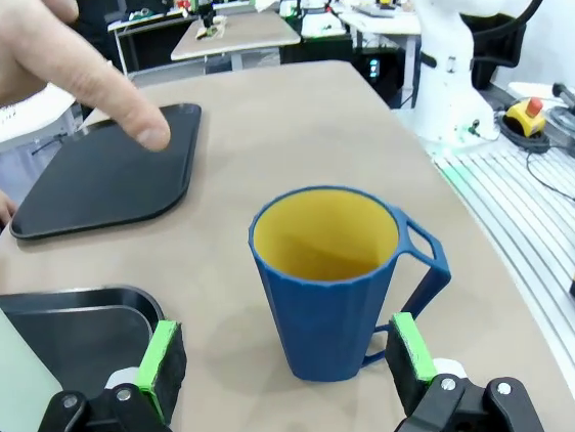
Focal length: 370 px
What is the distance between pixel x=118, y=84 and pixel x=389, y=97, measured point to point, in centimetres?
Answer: 277.4 centimetres
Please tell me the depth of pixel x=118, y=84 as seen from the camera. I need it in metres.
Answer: 0.133 metres
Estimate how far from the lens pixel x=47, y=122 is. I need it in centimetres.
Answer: 77.8 centimetres
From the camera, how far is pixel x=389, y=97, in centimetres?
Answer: 263.9 centimetres
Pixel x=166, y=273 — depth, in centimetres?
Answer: 33.3 centimetres
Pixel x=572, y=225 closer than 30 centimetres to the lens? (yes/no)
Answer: no
